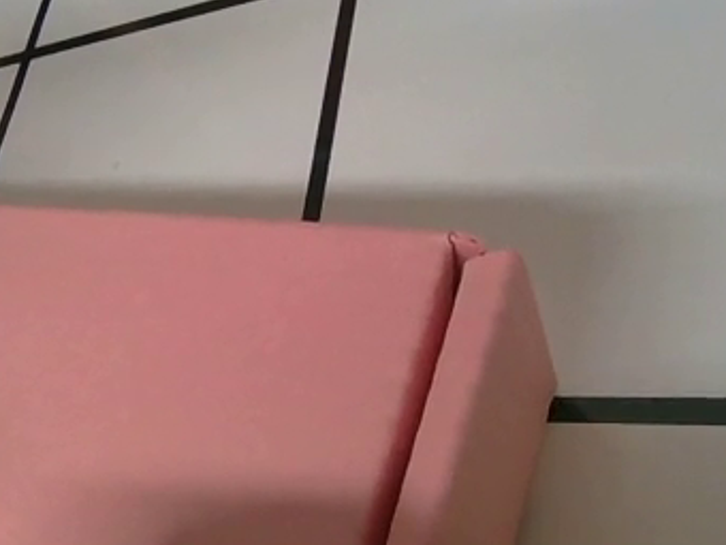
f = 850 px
Question: Which is the more distant of the narrow side strip seen at [462, 494] and the surface at [276, 165]?
A) the narrow side strip seen at [462, 494] B) the surface at [276, 165]
Answer: B) the surface at [276, 165]

Question: From where the camera sits, does the surface at [7, 60] lie nearer than the surface at [20, 219]?
A) Yes B) No
Answer: B) No

Question: What's the length of the vector from the surface at [20, 219] to the narrow side strip seen at [462, 494]?
A) 85mm B) 54mm C) 34mm D) 133mm
Answer: A) 85mm

Question: How far away from the viewer does the surface at [475, 499] sit?
A) 70mm B) 101mm
Answer: B) 101mm

